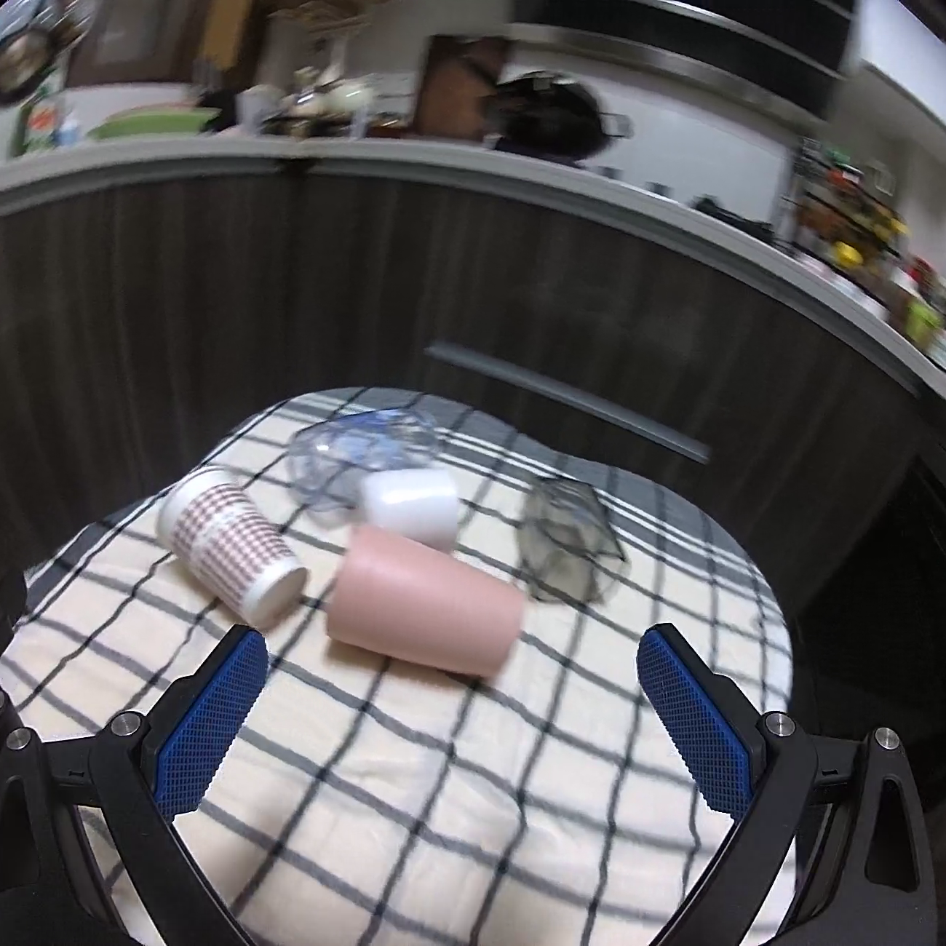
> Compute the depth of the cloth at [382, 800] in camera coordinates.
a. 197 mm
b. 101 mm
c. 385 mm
a
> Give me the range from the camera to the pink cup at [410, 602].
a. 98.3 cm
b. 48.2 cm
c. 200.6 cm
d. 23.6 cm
d
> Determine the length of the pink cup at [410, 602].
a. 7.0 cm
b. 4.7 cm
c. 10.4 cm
c
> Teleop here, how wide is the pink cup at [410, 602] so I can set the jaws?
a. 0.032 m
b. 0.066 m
b
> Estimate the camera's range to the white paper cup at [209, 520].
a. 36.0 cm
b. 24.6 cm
b
